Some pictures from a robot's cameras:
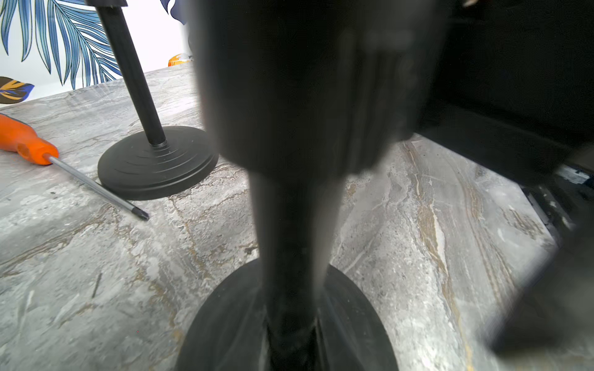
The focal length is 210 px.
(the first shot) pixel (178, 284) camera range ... 13.6cm
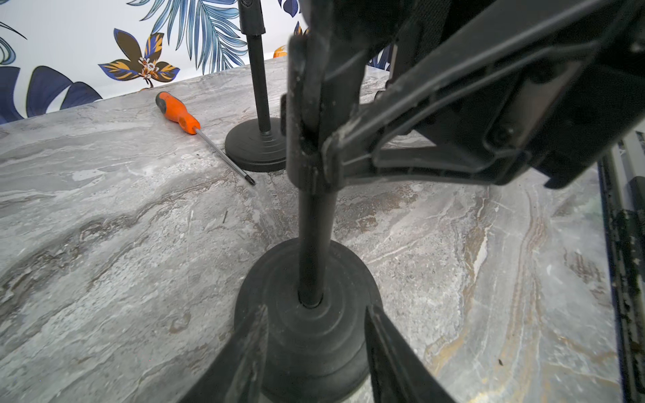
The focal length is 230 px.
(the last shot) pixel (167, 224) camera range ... 22.2cm
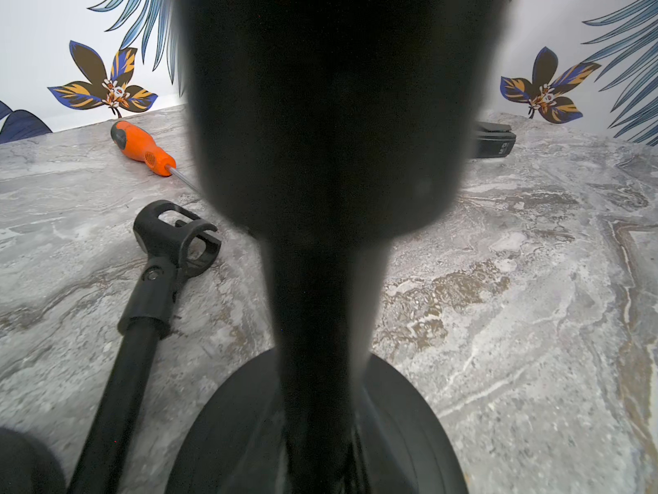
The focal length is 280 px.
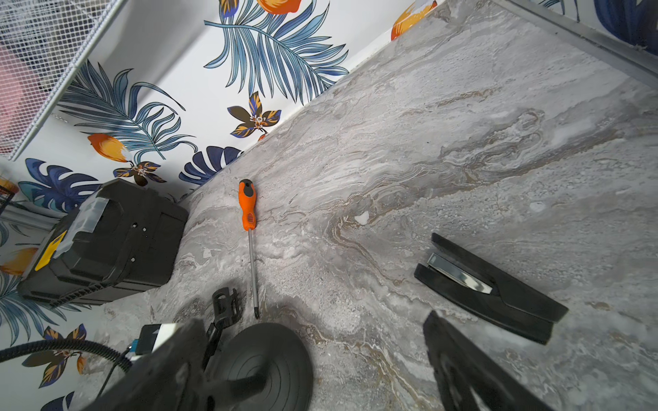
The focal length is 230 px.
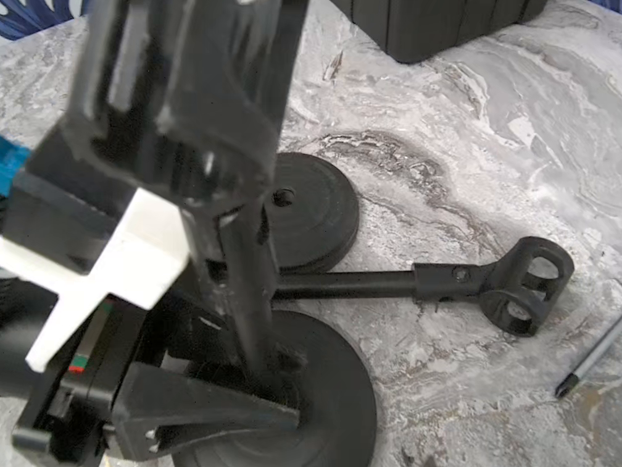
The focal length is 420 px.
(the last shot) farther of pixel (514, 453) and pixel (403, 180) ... pixel (403, 180)
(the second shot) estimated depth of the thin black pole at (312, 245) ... 10.7cm
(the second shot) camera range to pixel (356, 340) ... 14.6cm
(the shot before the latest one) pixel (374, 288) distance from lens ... 27.1cm
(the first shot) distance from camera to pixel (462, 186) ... 23.1cm
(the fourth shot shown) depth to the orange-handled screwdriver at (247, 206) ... 45.1cm
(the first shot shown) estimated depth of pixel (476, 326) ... 12.8cm
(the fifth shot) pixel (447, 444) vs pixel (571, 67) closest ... pixel (447, 444)
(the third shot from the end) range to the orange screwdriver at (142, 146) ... 27.8cm
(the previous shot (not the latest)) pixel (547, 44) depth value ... 28.5cm
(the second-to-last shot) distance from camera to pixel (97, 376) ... 53.8cm
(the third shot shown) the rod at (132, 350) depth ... 13.1cm
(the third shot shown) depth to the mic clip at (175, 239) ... 16.7cm
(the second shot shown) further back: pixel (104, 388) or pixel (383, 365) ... pixel (104, 388)
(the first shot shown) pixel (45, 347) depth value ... 10.9cm
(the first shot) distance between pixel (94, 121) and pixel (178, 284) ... 29.8cm
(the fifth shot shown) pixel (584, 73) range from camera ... 41.3cm
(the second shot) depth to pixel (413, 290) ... 18.7cm
